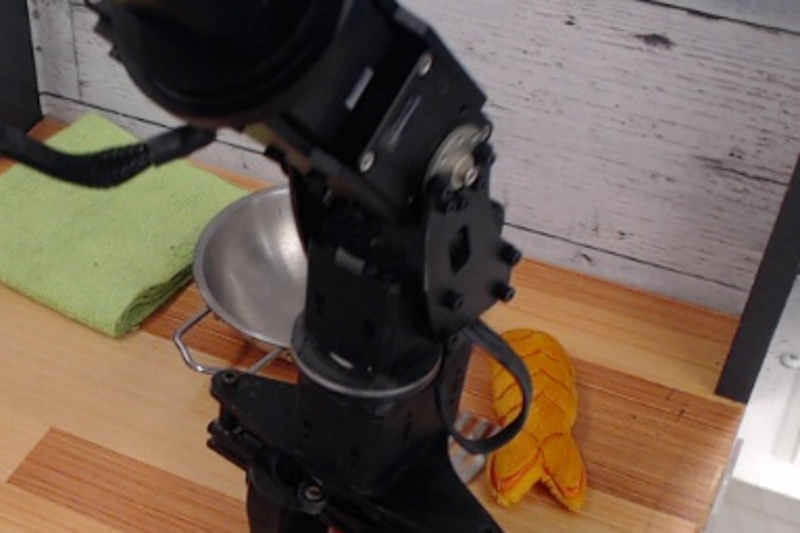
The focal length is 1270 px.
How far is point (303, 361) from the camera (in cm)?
33.1
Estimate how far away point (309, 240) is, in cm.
32.8
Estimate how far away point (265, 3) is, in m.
0.21
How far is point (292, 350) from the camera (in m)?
0.34
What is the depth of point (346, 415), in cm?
34.1
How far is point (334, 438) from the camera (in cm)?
35.0
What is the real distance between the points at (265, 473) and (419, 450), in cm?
4.7
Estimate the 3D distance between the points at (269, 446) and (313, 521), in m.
0.04
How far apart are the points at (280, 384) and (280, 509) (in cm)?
3.8
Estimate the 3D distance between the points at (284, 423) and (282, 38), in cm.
18.1
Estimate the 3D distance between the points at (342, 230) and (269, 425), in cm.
8.1
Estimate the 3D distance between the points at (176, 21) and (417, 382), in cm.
14.4
